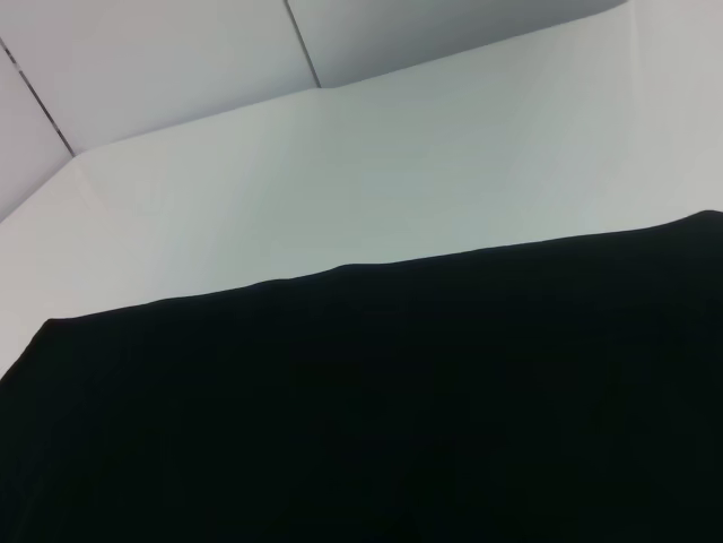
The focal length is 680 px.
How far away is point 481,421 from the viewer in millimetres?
336

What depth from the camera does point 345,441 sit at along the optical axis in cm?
35.8

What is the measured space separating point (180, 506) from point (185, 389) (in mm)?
97

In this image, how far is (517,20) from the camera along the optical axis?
2.491 feet

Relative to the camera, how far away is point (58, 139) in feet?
3.208

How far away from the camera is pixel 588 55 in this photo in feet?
2.166

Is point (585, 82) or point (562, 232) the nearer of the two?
point (562, 232)

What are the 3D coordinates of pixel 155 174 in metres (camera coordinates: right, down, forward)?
(-0.253, -0.117, 0.818)

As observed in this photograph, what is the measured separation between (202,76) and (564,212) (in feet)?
1.899

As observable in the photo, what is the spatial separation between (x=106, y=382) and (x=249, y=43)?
0.502 m

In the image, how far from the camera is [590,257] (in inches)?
16.17

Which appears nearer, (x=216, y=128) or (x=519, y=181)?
(x=519, y=181)

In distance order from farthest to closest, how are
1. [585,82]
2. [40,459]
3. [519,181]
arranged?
[585,82] > [519,181] > [40,459]

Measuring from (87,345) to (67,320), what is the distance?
0.200 ft

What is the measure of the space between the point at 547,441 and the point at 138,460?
236mm

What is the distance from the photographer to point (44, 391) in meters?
0.503

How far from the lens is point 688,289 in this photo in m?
0.361

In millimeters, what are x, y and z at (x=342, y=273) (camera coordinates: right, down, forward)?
(-18, 0, 491)

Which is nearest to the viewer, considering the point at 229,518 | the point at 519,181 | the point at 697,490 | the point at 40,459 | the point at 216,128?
the point at 697,490

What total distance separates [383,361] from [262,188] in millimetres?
326

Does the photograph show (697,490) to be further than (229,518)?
No

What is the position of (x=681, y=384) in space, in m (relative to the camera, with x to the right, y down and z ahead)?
(0.142, 0.050, 0.314)

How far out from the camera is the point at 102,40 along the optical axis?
872 mm
